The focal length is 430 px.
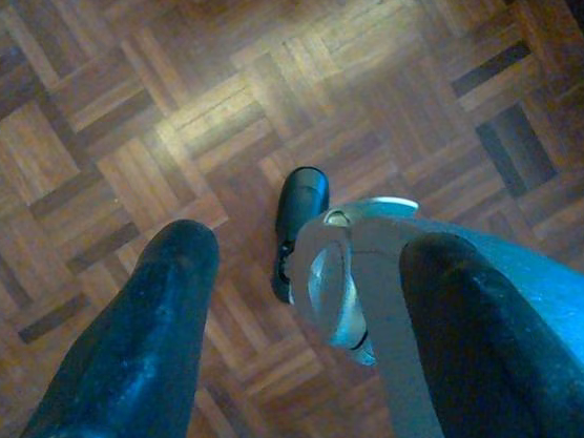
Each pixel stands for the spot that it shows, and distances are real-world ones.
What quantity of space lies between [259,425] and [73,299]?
14.16 inches

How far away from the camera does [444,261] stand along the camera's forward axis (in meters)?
0.09

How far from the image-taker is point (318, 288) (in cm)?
32.2

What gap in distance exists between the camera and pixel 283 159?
637 millimetres

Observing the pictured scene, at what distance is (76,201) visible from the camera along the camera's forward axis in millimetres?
637

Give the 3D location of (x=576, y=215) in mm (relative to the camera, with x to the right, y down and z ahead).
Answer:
(441, -5, 663)

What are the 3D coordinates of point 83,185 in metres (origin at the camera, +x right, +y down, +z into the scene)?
(-0.316, -0.051, 0.635)

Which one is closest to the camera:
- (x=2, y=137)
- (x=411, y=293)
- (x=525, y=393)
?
(x=525, y=393)

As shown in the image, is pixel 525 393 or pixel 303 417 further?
pixel 303 417

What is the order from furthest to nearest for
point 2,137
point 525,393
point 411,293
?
1. point 2,137
2. point 411,293
3. point 525,393

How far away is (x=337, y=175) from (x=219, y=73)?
0.23 metres

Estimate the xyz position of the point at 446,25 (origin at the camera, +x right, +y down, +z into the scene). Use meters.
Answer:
(0.227, -0.283, 0.626)

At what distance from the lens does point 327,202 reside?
24.85 inches

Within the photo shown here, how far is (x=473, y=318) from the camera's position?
2.77 inches

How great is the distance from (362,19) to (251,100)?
0.20 metres

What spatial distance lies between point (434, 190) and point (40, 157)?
600 millimetres

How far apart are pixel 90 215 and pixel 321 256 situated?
0.46 metres

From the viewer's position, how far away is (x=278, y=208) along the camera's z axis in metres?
0.63

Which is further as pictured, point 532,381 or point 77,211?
point 77,211

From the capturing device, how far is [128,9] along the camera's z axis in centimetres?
60.8

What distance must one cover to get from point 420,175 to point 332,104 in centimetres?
17.2

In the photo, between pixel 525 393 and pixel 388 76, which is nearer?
pixel 525 393

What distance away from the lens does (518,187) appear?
0.66 metres
